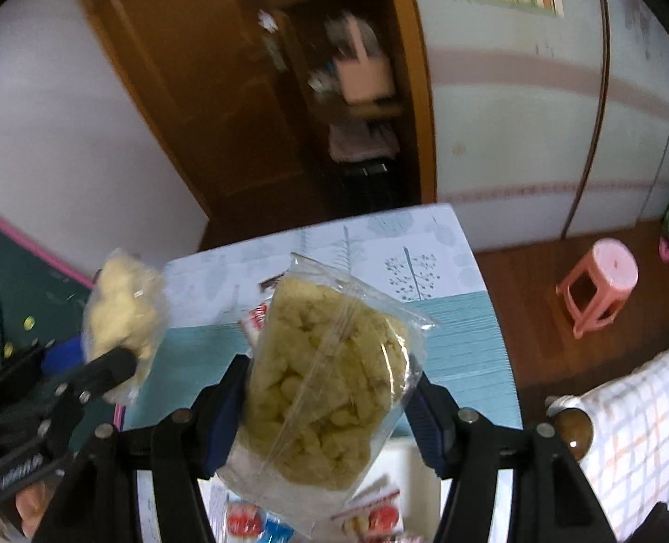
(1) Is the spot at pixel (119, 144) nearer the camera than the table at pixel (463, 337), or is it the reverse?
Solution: The table at pixel (463, 337)
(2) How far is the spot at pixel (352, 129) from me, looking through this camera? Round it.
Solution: 46 inches
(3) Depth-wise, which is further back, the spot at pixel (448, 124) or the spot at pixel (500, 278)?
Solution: The spot at pixel (500, 278)
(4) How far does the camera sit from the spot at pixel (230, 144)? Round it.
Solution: 54 inches
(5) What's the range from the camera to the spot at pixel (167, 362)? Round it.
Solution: 17 inches
